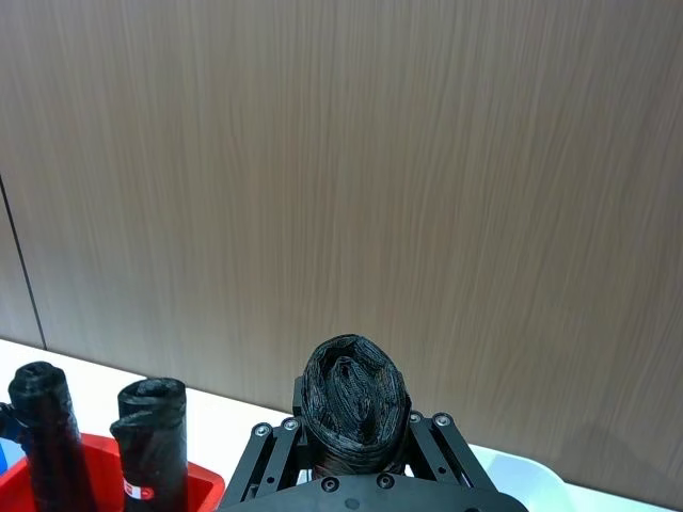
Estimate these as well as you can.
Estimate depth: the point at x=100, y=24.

406 mm

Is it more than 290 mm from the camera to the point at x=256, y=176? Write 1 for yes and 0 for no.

1

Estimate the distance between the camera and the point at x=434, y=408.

451 mm

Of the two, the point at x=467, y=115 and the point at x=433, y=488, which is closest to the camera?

The point at x=433, y=488

